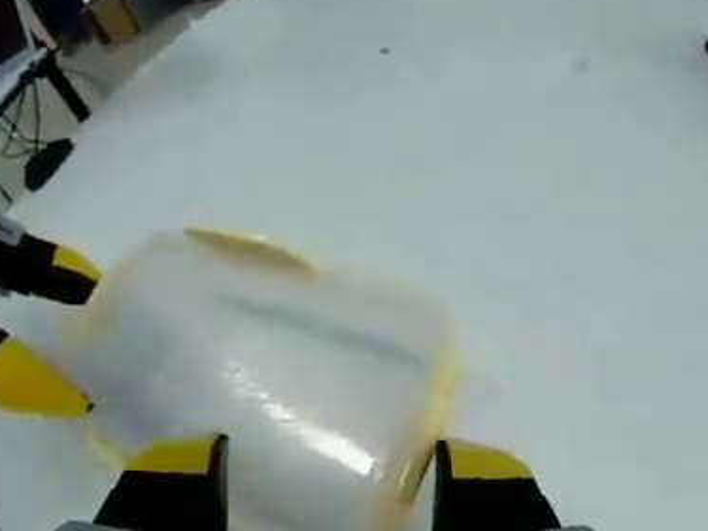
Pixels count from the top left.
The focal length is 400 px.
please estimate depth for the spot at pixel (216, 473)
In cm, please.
Maybe 8.2 cm.
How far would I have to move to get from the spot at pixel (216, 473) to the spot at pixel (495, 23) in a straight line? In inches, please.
It's about 19.3 in.
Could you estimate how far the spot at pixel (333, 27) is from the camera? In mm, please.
The camera is 458 mm from the spot at pixel (333, 27).
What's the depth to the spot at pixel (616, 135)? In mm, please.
Around 252 mm.
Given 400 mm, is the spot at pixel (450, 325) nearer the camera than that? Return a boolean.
True
